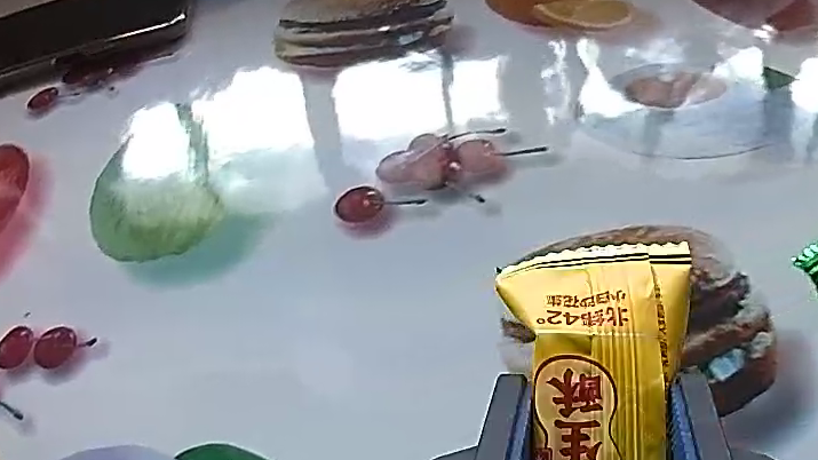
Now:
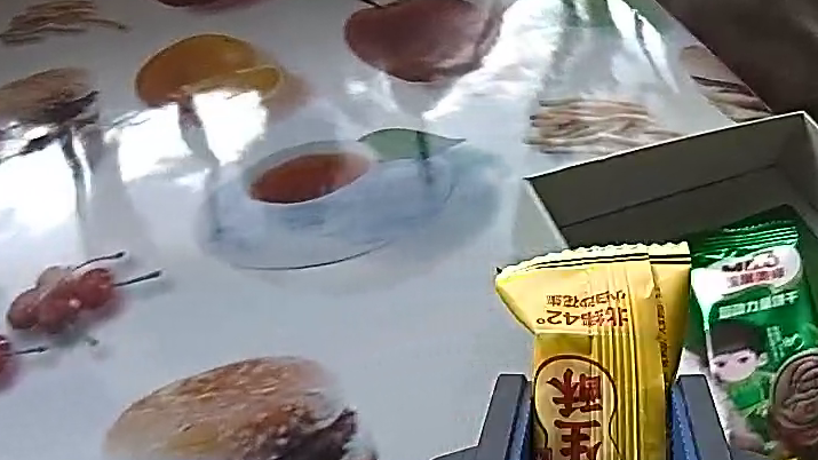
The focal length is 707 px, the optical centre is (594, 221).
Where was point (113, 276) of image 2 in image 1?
[496, 147]
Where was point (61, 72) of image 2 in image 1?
out of view
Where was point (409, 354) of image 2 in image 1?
[786, 235]
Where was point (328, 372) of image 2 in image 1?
[718, 241]
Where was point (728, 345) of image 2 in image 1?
out of view
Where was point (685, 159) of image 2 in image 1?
out of view
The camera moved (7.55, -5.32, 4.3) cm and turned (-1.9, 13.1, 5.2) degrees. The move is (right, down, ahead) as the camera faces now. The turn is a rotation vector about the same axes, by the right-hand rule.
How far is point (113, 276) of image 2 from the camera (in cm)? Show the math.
In image 1: (496, 147)
Lens distortion: too large to triangulate
Estimated depth ≈ 22.2 cm
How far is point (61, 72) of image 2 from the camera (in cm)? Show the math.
In image 1: out of view, so can't triangulate
Estimated depth ≈ 28.1 cm
